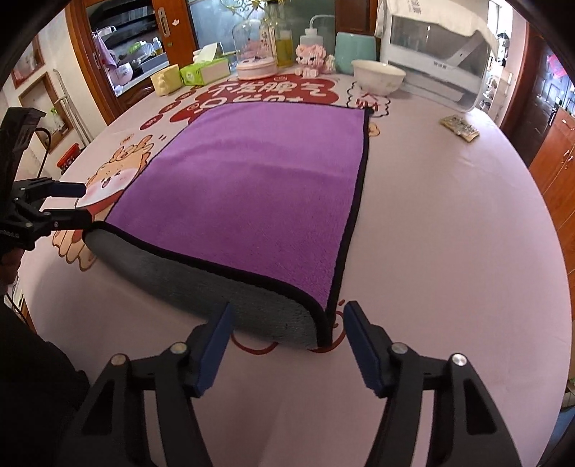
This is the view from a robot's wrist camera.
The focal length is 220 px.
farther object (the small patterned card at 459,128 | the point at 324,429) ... The small patterned card at 459,128
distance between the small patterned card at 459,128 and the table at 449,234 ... 11.7 in
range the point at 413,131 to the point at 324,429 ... 15.1 in
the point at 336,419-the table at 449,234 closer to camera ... The point at 336,419
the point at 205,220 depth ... 7.8 in
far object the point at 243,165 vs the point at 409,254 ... The point at 243,165
